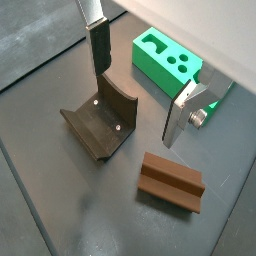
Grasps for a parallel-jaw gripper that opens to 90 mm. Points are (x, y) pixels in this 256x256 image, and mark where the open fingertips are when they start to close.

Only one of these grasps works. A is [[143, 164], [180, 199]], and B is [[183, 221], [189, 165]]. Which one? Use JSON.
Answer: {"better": "B", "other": "too_narrow"}

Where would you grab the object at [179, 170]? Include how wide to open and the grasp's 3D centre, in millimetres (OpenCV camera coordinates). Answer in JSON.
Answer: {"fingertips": [[164, 212], [171, 159]], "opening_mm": 75, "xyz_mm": [76, 74, 272]}

